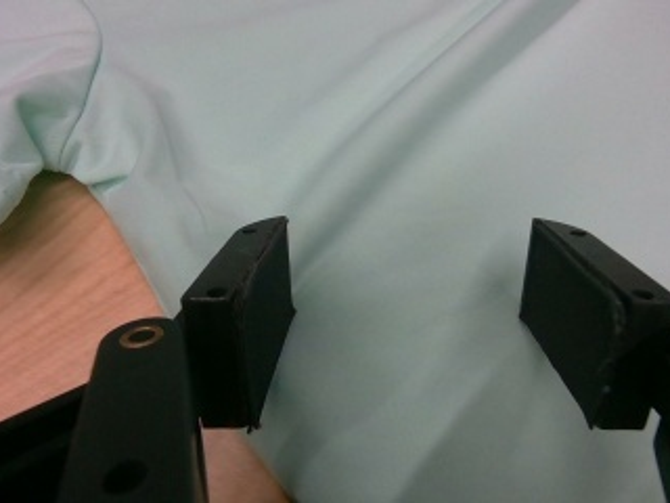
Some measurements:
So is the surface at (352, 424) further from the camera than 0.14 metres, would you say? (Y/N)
N

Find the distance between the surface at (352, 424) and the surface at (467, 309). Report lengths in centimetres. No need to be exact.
~3 centimetres

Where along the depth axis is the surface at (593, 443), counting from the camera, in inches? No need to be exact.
~3 inches

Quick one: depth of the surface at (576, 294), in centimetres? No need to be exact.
~8 centimetres

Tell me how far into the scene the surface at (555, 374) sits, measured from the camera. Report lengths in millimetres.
~89 millimetres

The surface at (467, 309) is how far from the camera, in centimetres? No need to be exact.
~10 centimetres

